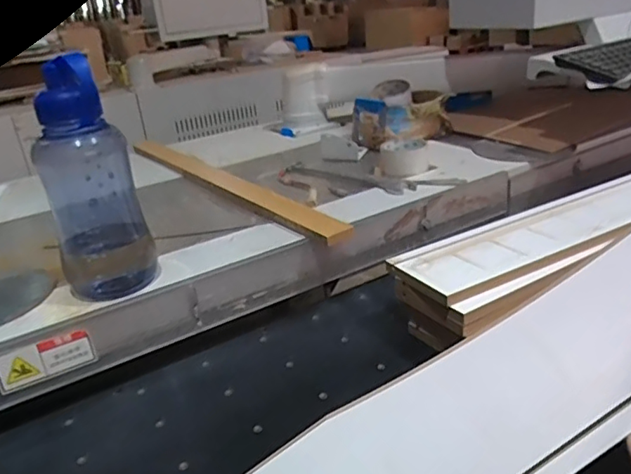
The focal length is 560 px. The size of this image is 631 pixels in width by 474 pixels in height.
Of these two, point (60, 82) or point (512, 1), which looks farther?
point (512, 1)

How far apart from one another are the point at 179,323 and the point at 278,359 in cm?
13.2

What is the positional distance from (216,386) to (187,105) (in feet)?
6.84

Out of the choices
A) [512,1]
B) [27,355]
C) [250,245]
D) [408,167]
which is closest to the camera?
[27,355]

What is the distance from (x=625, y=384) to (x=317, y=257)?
0.45 m

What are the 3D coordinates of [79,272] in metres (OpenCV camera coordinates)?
(-0.278, 0.042, 0.657)

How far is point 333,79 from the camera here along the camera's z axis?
1262 millimetres

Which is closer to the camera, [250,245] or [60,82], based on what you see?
[60,82]

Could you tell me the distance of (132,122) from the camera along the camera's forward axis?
241.6 cm

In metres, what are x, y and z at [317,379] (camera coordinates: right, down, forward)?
(0.002, 0.168, 0.660)

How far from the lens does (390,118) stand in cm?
108.0

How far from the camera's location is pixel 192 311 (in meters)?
0.70

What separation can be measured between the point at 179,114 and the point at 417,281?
210.7 centimetres

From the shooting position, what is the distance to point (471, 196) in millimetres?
901

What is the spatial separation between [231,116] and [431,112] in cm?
165.7

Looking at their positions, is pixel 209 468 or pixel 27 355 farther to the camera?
pixel 27 355

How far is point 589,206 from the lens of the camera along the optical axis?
2.648 ft

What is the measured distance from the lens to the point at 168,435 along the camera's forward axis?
59.3 centimetres

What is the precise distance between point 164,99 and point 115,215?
1982mm

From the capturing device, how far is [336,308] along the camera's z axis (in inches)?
31.27

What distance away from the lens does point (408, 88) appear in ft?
3.90

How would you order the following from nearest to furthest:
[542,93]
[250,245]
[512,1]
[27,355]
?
[27,355], [250,245], [512,1], [542,93]

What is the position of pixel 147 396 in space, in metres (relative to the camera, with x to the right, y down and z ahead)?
(-0.198, 0.188, 0.662)
